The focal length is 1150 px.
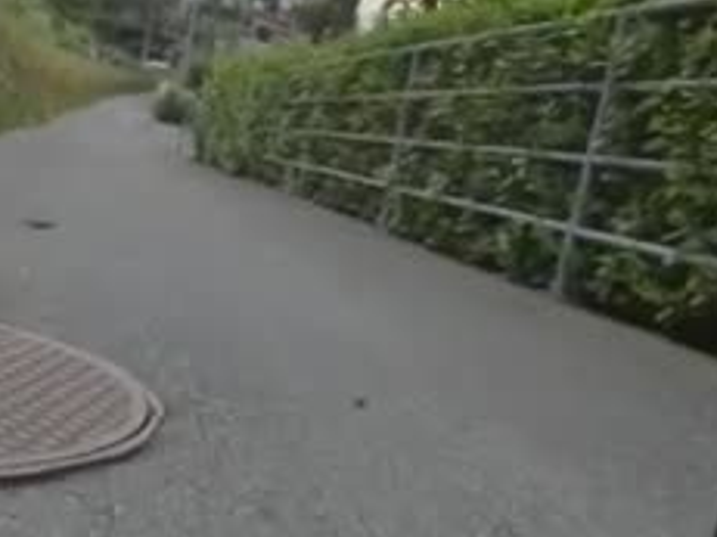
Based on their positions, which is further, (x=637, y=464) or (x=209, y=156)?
(x=209, y=156)

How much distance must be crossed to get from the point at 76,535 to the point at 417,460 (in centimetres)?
91

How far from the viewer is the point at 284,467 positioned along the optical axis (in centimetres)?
223

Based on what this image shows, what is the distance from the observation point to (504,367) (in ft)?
11.6

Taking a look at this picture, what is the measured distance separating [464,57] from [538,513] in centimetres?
463

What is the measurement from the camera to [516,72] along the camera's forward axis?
578cm

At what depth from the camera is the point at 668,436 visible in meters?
2.93

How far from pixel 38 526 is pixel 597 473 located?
1.30m

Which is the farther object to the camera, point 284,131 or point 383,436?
point 284,131

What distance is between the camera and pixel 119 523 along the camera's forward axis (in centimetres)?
179

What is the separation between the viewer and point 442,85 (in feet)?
22.4

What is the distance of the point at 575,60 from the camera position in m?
5.21

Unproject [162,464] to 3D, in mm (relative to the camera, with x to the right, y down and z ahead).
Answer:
(-364, 363, 2116)

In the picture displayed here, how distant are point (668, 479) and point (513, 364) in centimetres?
107

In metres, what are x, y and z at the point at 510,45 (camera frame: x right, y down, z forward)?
(0.77, -1.14, 5.93)

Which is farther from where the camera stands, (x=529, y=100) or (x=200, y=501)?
(x=529, y=100)

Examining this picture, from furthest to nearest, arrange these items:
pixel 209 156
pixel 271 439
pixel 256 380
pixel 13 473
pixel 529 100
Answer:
1. pixel 209 156
2. pixel 529 100
3. pixel 256 380
4. pixel 271 439
5. pixel 13 473

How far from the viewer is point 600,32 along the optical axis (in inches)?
200

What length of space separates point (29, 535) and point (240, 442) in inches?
28.3

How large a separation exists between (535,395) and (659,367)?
0.77 metres

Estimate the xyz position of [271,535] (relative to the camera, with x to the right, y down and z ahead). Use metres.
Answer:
(-0.14, 0.43, 1.85)

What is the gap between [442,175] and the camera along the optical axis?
663cm

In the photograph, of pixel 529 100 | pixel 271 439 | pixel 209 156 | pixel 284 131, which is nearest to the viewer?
pixel 271 439
